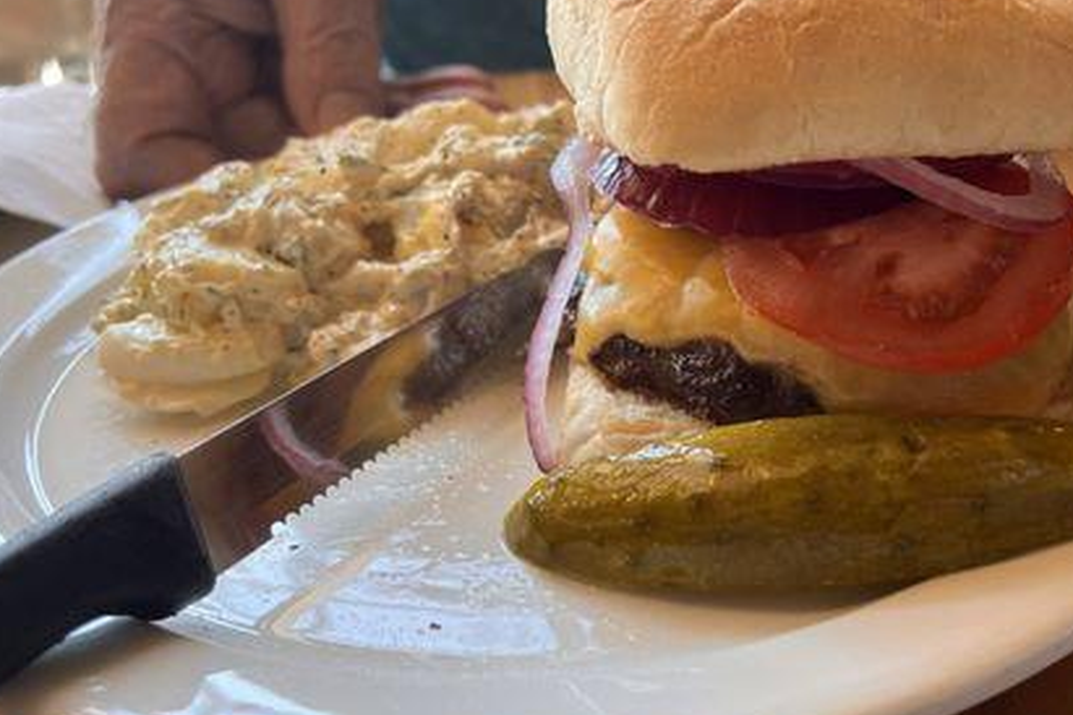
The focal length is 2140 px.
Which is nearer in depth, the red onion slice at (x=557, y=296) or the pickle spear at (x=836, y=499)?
The pickle spear, I think.
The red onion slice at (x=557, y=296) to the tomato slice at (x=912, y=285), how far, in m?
Around 0.086 m.
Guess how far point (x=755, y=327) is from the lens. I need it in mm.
I'd estimate 375 mm.
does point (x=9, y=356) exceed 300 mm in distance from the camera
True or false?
true
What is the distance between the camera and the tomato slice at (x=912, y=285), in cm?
Its depth is about 37.2 cm.
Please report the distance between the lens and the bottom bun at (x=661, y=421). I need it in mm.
The bottom bun at (x=661, y=421) sits about 382 mm away.
